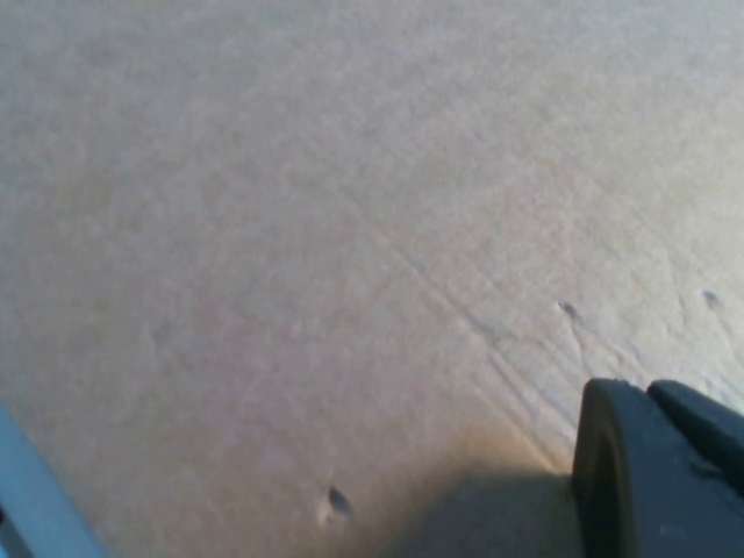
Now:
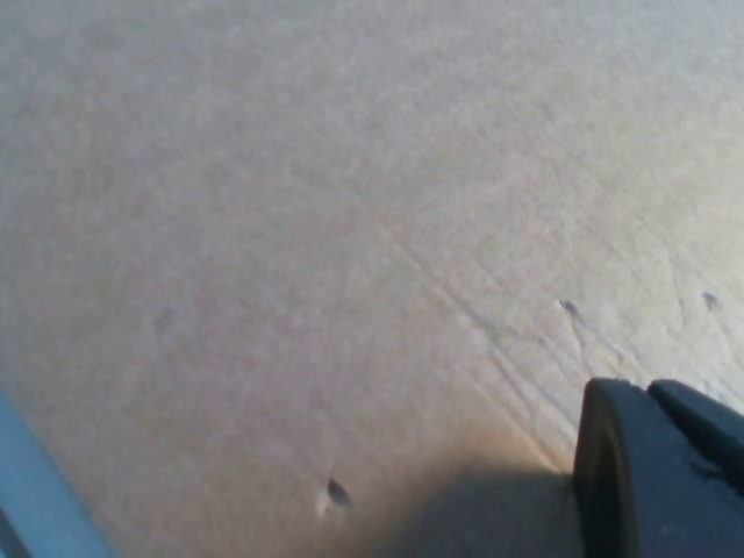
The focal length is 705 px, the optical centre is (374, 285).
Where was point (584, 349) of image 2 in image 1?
[584, 351]
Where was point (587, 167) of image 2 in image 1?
[585, 168]
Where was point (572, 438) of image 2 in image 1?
[572, 440]
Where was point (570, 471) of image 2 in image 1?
[569, 473]
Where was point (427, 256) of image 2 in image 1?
[425, 261]
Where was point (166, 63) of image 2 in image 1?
[162, 75]
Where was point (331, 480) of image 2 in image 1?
[332, 488]
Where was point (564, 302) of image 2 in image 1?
[563, 304]
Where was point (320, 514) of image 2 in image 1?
[321, 522]
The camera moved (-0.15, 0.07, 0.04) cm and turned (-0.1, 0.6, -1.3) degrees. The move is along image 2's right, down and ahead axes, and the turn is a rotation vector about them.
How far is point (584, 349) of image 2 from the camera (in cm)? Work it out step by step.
Same point in image 1: (584, 351)
Lens distortion: small
Corrected for the turn = (584, 351) rotated by (0.1, -0.6, 1.3) degrees = (574, 354)
Disparity in x = 574 - 584 = -10 px
Pixels from centre = 574 - 374 = 200 px
Depth = (focal length · move right - pixels from centre · move ahead) / disparity = (705 · (-0.15) - 200 · 0.04) / (-10) = (-105.75 - 8) / (-10) = -113.75 / (-10) = 11.4 cm
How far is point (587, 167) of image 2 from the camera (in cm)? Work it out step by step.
Same point in image 1: (585, 168)
Lens distortion: small
Corrected for the turn = (585, 168) rotated by (0.1, -0.6, 1.3) degrees = (580, 172)
Disparity in x = 580 - 587 = -7 px, too small to triangulate
Depth by eye ≈ 13.4 cm
